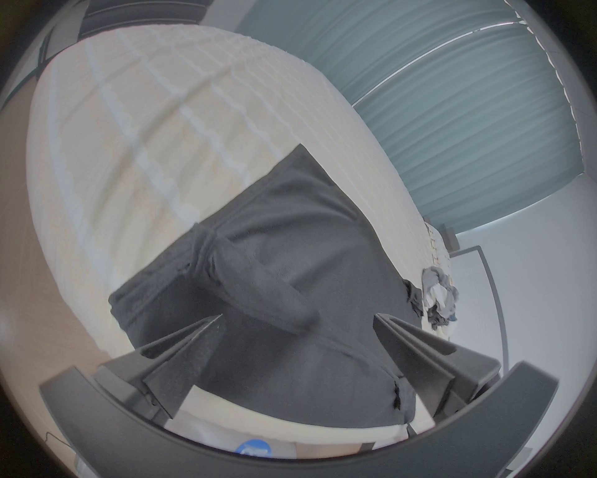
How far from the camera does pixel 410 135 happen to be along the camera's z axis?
3.554 feet

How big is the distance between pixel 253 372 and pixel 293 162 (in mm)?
248

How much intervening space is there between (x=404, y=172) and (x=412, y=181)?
127mm

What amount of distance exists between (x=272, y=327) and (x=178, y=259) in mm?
93

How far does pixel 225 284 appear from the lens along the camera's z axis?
11.4 cm

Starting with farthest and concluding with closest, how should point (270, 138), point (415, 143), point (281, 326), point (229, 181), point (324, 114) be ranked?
point (415, 143)
point (324, 114)
point (270, 138)
point (229, 181)
point (281, 326)

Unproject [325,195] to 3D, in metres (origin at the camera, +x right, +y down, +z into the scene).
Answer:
(0.042, -0.066, 0.240)

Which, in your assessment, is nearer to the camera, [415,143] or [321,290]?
[321,290]

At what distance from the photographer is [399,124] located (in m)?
1.07

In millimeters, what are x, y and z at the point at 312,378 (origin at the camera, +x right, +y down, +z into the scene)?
(14, 142, 132)

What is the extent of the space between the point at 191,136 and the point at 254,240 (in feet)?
0.44

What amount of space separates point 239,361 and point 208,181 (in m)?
0.16

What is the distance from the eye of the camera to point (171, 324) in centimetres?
8.2

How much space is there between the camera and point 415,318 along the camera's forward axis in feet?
1.26

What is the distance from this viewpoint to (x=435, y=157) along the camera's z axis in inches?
42.90

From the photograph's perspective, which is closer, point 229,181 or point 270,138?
point 229,181

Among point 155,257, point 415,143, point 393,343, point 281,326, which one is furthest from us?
point 415,143

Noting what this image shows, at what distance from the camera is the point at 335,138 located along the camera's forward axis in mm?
389

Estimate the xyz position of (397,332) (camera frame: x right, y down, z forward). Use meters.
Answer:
(0.050, 0.046, 0.066)

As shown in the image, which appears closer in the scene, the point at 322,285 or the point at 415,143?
the point at 322,285

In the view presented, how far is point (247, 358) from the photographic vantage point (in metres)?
0.10

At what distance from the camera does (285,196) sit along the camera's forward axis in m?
0.19

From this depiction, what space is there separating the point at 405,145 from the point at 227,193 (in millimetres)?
1659
